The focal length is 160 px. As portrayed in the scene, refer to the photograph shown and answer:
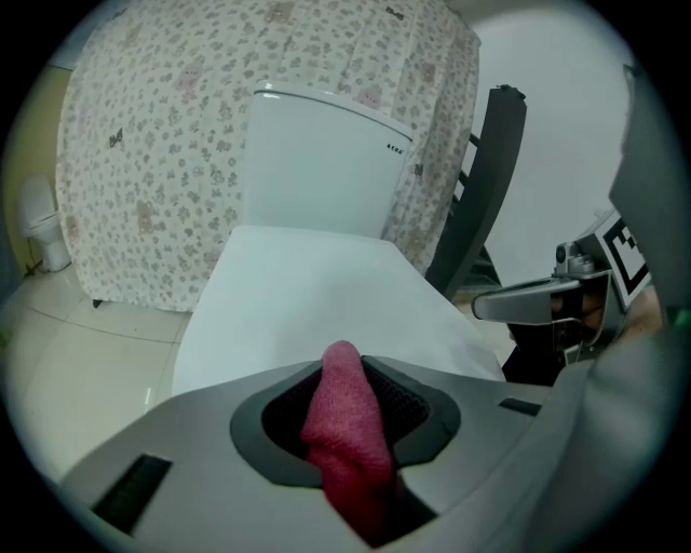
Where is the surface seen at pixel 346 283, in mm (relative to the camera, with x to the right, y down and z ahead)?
(1, 13, 232)

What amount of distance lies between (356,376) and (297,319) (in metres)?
0.100

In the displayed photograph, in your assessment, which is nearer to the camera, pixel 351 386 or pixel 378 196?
pixel 351 386

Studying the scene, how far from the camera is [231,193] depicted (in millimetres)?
421

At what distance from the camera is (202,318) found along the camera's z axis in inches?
5.00

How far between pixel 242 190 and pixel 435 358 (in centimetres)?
42.5

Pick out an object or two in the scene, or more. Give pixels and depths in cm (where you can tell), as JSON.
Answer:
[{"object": "lid", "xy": [314, 304], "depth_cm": 18.8}, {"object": "cloth", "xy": [346, 427]}]

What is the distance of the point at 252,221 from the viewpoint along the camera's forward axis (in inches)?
11.98

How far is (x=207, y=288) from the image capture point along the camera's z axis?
154mm

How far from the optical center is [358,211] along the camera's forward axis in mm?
369

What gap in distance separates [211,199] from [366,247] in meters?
0.514

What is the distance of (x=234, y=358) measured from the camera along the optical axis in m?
0.114

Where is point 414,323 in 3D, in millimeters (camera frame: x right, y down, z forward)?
(93, 66, 207)

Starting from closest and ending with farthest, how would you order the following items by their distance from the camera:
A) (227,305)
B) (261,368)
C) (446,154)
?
(261,368) < (227,305) < (446,154)

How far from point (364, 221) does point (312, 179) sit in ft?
0.519

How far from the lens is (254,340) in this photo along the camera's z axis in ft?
0.434

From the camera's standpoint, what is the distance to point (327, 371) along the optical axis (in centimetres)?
8.8

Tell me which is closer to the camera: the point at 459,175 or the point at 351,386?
the point at 351,386
